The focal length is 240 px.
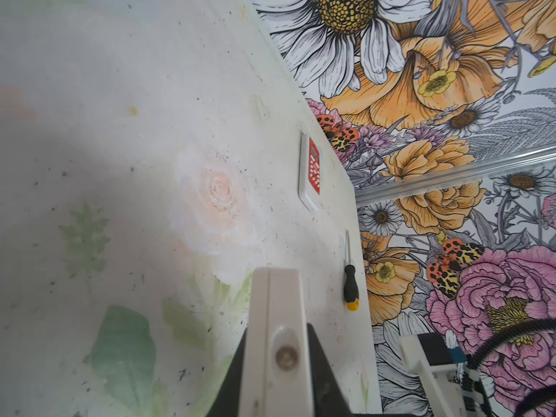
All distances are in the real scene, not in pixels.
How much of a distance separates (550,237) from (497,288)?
0.167 meters

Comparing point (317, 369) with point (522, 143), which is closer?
point (317, 369)

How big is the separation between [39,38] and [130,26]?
6.6 centimetres

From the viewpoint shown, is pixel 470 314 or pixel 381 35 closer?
pixel 381 35

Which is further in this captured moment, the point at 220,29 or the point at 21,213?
the point at 220,29

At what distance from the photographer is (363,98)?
51.9 cm

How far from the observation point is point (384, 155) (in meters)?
0.684

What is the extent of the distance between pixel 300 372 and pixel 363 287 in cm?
61.8

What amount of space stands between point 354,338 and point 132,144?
0.488 m

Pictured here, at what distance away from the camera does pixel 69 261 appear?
4.66 inches

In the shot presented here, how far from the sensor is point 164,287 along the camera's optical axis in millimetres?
157

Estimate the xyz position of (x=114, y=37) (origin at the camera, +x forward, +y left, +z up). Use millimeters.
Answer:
(160, 109, 107)

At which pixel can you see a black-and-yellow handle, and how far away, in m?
[351,287], 0.475 m

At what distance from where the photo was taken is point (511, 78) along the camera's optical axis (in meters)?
0.473

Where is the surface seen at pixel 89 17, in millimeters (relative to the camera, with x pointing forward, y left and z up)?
(149, 117, 111)

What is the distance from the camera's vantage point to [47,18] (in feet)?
0.422

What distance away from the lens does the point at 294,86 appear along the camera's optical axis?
1.546 feet

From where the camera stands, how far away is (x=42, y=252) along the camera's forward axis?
11.0cm
